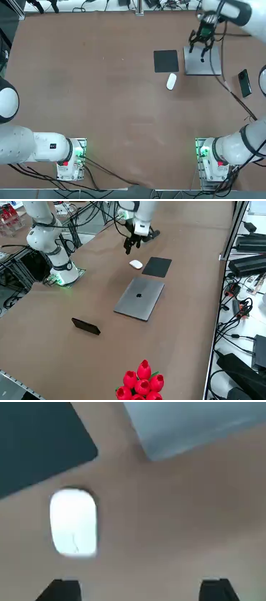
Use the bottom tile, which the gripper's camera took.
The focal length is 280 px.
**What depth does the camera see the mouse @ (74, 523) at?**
That's 36.8 cm.

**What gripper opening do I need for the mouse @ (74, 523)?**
Best guess: 6.3 cm.

